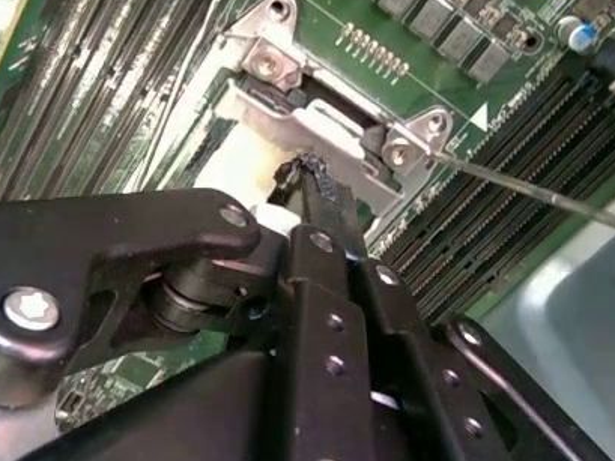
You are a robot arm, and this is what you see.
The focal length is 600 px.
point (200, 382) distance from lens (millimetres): 80
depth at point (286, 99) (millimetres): 169
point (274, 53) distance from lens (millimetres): 160
